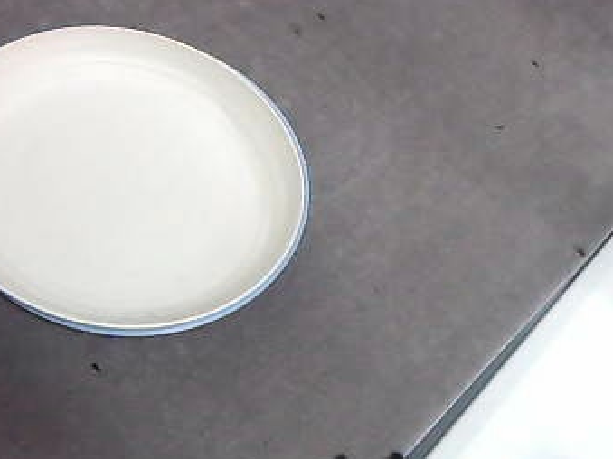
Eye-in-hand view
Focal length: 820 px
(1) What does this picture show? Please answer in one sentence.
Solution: A round, shallow white dish with a blue outer edge sits on a gray surface dotted with small dark specks, with a bright white area beyond the surface's edge.
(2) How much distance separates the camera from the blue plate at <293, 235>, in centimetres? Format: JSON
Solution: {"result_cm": 49.2}
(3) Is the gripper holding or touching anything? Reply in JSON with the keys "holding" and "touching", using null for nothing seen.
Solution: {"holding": null, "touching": null}
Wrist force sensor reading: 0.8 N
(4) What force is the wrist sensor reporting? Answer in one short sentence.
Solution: The wrist force sensor reads 0.8 N.
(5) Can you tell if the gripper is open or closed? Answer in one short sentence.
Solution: I can't tell, because the gripper isn't clearly visible in the picture.
